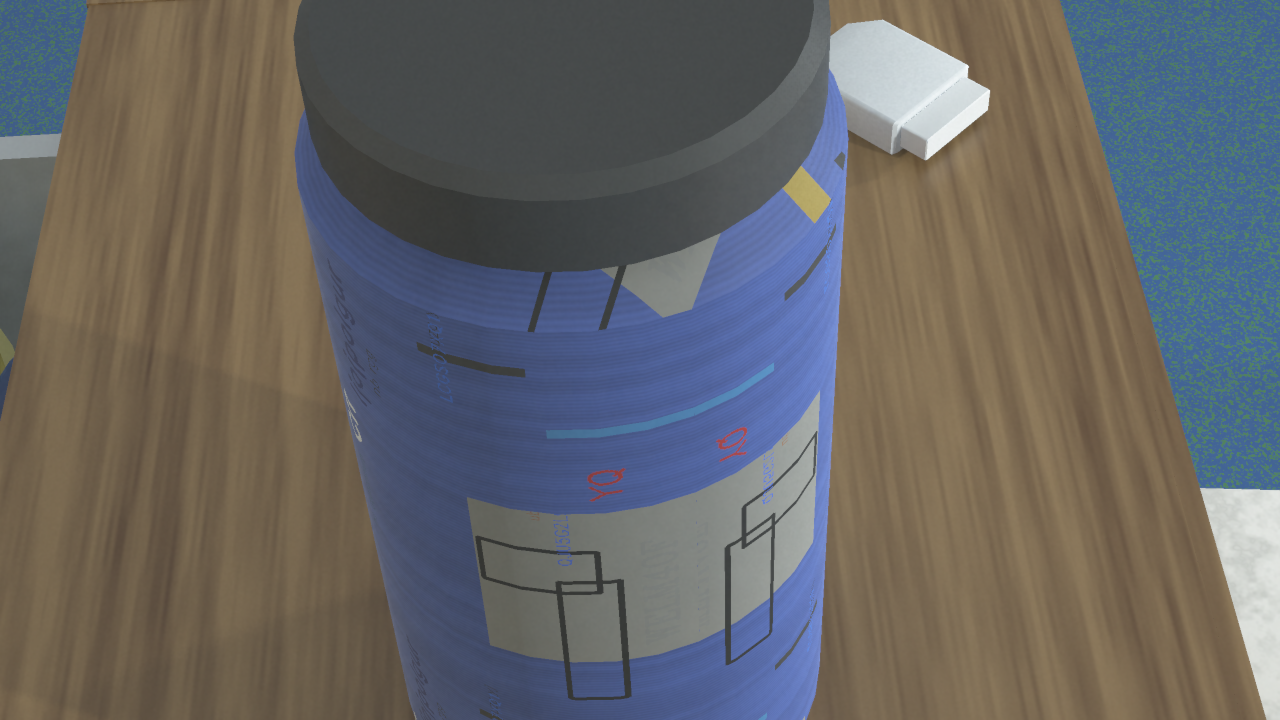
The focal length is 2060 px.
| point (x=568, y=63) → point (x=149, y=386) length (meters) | 0.186 |
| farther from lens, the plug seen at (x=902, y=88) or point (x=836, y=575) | plug seen at (x=902, y=88) |
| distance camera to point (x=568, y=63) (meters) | 0.234 |
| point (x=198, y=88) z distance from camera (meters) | 0.453 |
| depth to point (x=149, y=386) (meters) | 0.395 |
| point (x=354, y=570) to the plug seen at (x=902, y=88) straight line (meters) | 0.156 |
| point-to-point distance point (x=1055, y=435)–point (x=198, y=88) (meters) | 0.202 |
